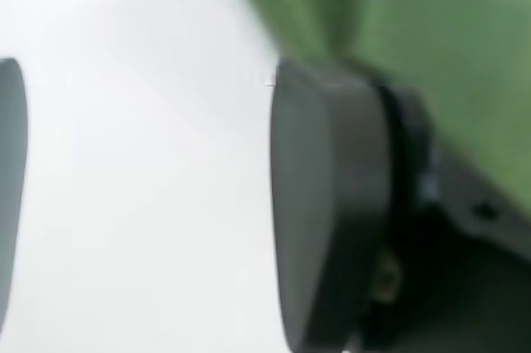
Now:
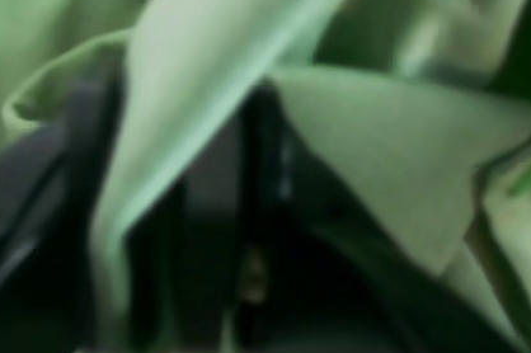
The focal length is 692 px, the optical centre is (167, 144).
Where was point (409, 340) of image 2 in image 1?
on the gripper
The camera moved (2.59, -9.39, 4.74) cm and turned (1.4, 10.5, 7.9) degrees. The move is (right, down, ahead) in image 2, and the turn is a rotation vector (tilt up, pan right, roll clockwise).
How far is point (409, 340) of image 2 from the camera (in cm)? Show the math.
Same point in image 1: it moves with the camera, so can't triangulate
Depth ≈ 6.6 cm
